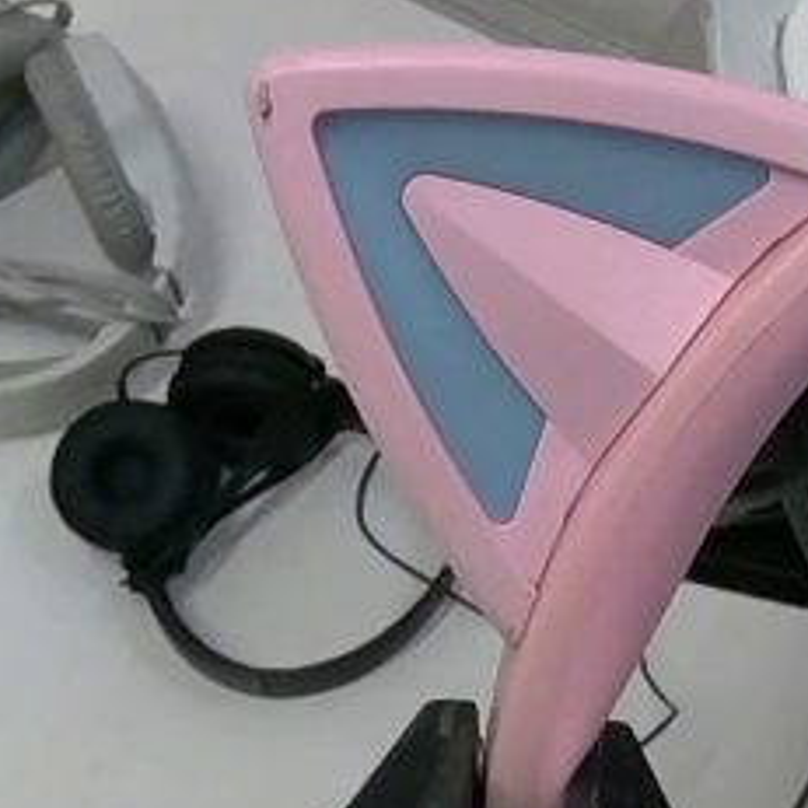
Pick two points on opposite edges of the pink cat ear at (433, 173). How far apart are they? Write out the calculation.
True size ≈ 3.8 cm
Endpoints: (287, 58), (674, 363)
Apparent size = sqrt((674 - 287)^2 + (363 - 58)^2) = 493 px
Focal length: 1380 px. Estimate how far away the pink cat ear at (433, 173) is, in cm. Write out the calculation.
Depth = focal length * true size / apparent size = 1380 * 3.8 / 493 = 10.6 cm
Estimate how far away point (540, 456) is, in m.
0.113
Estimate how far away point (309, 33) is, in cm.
81.8
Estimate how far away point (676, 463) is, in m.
0.111
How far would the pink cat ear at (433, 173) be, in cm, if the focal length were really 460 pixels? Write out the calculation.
Depth = focal length * true size / apparent size = 460 * 3.8 / 493 = 3.5 cm
